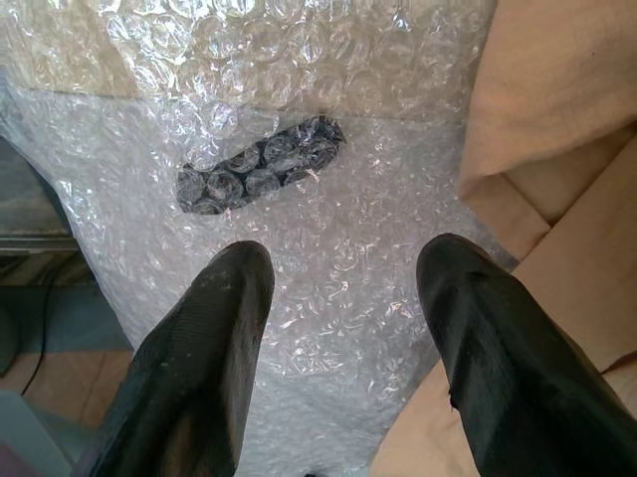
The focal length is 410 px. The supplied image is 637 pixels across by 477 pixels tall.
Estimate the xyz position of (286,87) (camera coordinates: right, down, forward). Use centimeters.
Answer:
(-1.1, -4.4, 11.7)

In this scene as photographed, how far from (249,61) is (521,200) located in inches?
3.65

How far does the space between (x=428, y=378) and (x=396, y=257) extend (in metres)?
0.068

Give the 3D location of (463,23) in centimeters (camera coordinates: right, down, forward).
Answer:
(3.8, -5.8, 10.8)

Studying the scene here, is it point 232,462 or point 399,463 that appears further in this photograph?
point 399,463

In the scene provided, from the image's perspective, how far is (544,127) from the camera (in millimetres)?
108

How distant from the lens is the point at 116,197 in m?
0.146

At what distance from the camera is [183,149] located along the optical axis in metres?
0.127

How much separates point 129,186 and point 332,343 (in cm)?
10.3

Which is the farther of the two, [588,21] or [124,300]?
[124,300]

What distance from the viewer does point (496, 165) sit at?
0.117 metres

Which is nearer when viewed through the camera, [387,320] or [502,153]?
[502,153]

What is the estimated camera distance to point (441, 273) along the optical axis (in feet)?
0.289

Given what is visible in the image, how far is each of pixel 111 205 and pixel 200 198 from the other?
1.64 inches

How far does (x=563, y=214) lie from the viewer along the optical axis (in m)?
0.129

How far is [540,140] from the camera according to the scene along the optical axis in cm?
11.0

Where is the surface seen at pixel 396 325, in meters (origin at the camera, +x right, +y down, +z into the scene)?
(0.031, 0.037, 0.170)

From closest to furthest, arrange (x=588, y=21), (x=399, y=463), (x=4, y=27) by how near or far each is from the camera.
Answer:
(x=588, y=21) < (x=4, y=27) < (x=399, y=463)

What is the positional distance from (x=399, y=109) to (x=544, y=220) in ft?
0.199

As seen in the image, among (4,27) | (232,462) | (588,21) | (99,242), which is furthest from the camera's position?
(99,242)

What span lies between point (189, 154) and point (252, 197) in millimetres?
24

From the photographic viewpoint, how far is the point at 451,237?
0.103 meters

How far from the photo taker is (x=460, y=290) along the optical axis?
0.077m
